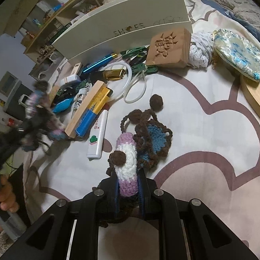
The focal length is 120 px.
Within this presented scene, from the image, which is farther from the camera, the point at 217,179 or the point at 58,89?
the point at 58,89

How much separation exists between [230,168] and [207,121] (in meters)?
0.054

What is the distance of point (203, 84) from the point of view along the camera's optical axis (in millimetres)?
129

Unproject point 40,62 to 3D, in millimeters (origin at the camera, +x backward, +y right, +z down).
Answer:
(-1006, -1042, -821)

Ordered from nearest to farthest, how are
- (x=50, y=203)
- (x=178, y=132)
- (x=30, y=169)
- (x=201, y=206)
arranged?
(x=201, y=206)
(x=178, y=132)
(x=50, y=203)
(x=30, y=169)

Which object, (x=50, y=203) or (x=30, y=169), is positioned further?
(x=30, y=169)

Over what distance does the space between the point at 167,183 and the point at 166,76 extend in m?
0.137

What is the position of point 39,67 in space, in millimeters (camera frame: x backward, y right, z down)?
(-1081, -1117, -805)

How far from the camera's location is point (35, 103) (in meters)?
0.129

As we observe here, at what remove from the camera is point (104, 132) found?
0.162 m

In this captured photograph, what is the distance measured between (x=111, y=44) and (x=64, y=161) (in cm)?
24.6

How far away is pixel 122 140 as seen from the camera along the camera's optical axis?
106mm

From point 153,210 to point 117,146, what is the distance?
6.0cm

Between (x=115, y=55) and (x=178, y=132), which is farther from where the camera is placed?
(x=115, y=55)

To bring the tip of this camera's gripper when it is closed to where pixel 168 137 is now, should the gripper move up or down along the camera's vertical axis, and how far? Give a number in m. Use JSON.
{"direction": "up", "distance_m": 0.037}

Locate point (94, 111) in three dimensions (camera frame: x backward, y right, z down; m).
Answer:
(-0.162, -0.048, -0.026)

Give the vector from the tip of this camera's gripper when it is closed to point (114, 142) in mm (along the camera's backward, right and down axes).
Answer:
(-22, -18, -29)

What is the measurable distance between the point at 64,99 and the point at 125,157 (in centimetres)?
21.5

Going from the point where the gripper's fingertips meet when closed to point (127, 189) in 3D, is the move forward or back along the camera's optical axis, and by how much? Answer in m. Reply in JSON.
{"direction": "back", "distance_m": 0.039}

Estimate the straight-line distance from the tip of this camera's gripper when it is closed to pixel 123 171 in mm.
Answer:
38

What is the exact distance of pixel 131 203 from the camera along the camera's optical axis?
94 millimetres

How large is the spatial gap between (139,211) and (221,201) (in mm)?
81

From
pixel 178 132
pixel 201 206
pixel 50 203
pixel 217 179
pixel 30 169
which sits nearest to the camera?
pixel 201 206

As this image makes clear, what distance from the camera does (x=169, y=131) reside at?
11.4 centimetres

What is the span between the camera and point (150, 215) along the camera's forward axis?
0.202 ft

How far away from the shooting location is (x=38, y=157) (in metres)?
0.211

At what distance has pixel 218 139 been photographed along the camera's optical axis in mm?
99
